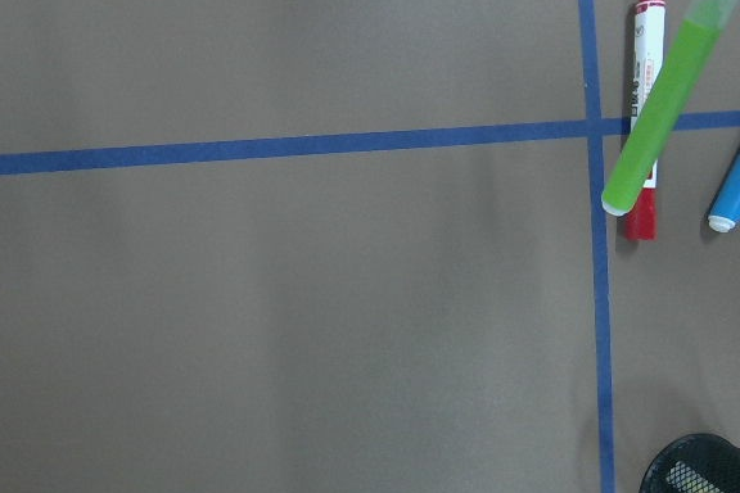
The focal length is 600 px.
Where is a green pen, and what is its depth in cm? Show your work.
Location: (712, 5)
Edge pixels: (657, 76), (690, 91)
Size in the image = √((690 - 657)² + (91 - 76)²) = 36 px
Physical size ≈ 1.1 cm
Distance = focal length × physical size / size in the image = 600 × 1.1 / 36 = 18.3 cm
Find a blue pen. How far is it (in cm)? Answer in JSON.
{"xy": [723, 215], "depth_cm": 36.1}
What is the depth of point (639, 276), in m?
0.366
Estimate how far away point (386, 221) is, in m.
0.334
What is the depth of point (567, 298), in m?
0.358
